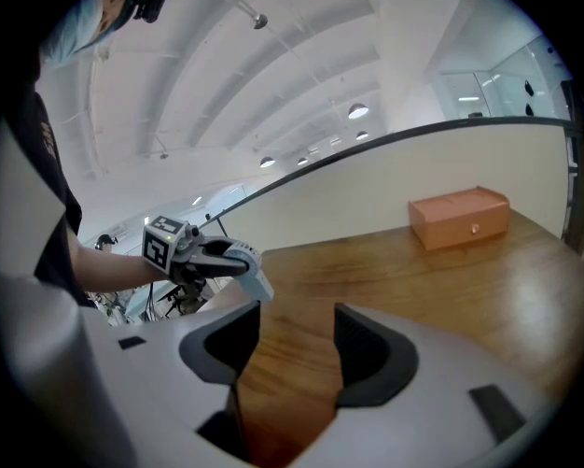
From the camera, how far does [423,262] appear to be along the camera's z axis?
0.724 feet

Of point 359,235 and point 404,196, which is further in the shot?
point 359,235

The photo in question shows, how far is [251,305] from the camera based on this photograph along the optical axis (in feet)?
0.30

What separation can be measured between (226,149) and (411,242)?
5.29 meters

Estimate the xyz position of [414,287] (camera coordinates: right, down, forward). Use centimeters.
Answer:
(21.3, 9.3, 18.7)

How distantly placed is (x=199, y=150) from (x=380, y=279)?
4923 mm

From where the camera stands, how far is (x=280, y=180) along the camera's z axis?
517 millimetres

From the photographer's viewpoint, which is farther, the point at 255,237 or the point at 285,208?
the point at 255,237

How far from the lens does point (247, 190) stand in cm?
528.6

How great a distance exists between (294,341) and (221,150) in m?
5.19

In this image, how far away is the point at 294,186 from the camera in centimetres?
49.1

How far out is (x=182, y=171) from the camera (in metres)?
3.05

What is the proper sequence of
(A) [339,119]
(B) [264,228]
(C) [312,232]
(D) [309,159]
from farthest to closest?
(D) [309,159]
(A) [339,119]
(B) [264,228]
(C) [312,232]

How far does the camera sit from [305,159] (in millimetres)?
5631

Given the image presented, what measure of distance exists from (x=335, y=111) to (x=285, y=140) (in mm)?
2105

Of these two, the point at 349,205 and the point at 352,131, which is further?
the point at 352,131

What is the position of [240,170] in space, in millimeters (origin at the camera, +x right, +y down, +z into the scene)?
(-1804, -2200, 4479)

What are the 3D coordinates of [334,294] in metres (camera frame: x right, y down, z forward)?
(0.085, 0.123, 0.264)

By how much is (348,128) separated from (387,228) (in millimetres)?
6032

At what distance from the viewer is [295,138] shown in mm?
4849

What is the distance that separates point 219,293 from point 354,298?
453 millimetres

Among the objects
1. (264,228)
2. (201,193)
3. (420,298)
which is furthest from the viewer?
(201,193)

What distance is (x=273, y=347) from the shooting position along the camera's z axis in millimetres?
199
